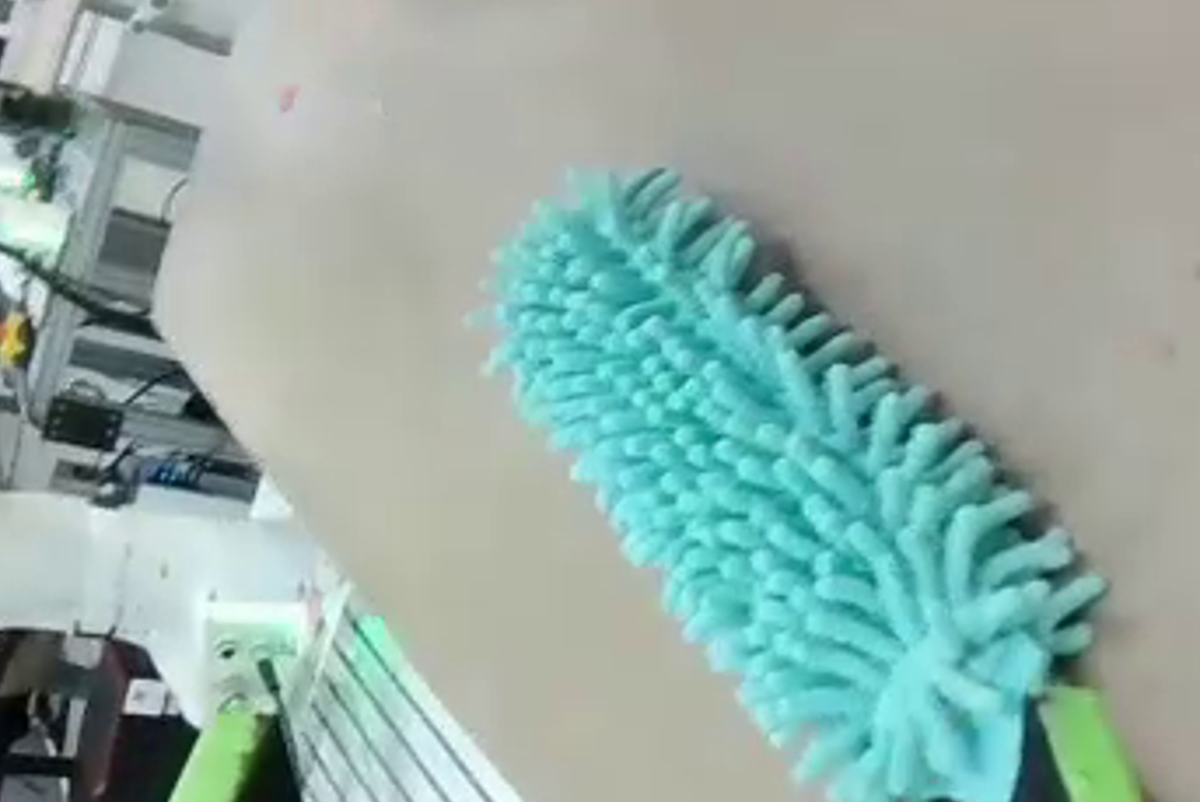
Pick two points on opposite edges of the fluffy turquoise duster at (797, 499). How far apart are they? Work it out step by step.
Physical span ≈ 10.7 cm
Opposite edges: (672, 612), (920, 390)
Span in the image = √((920 - 672)² + (612 - 390)²) = 333 px
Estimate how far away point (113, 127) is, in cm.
222.7
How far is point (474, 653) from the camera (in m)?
0.571
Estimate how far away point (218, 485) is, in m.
2.657
